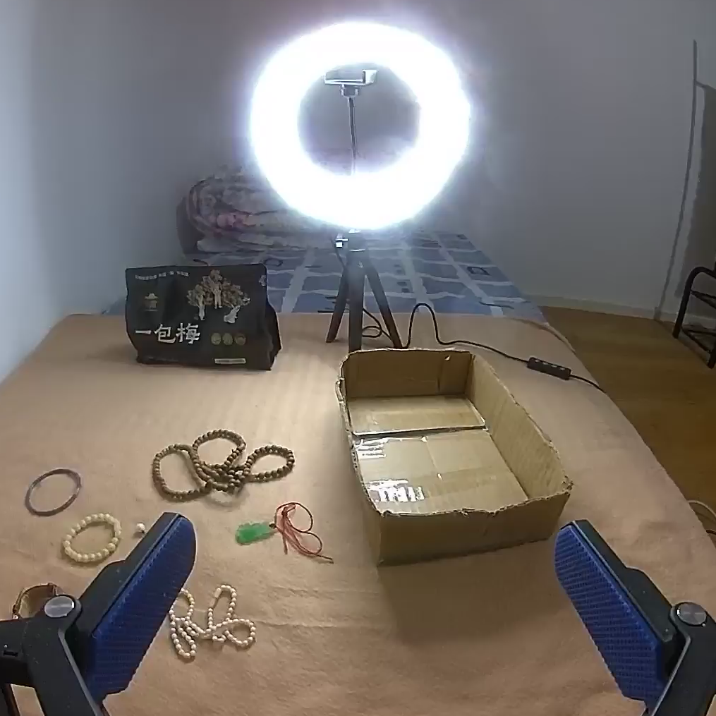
Where should a text box go to avoid covering the black bag at (185, 315), left or right?
Right
With pixel x increasing to the right, is the clothes rack at (706, 337)'s x-coordinate minus the image centre's x negative or positive?
Positive
Turning the photo upside down by flipping it top to bottom, on which side would the black bag at (185, 315) appear, left or right?
Left
